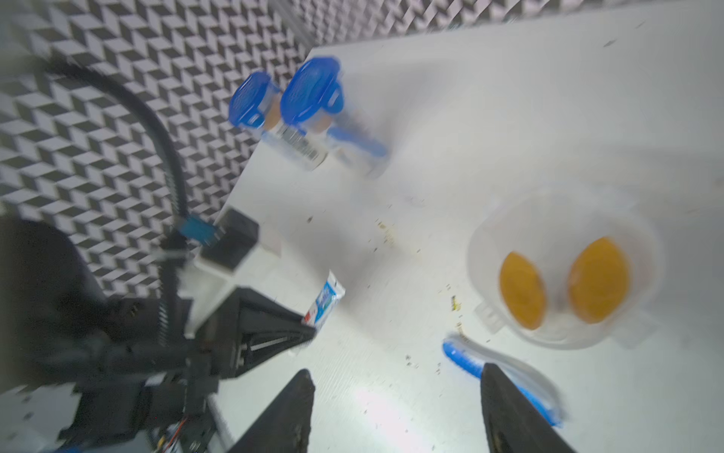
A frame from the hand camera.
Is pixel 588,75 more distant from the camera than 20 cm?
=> yes
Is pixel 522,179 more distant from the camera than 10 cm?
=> yes
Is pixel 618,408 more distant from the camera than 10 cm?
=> yes
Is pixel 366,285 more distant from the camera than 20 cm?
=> yes
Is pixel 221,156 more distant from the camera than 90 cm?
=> no
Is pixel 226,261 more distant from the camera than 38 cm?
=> no
